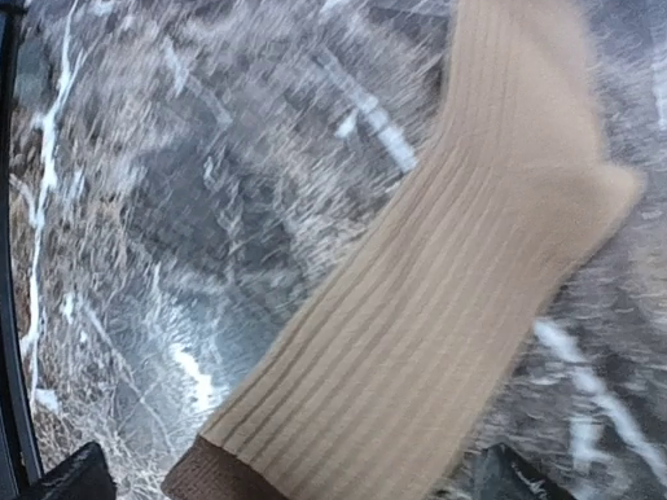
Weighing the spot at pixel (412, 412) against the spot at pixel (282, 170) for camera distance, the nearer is the spot at pixel (412, 412).
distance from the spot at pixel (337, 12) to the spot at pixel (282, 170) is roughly 10 cm
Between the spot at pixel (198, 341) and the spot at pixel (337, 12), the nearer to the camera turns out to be the spot at pixel (198, 341).
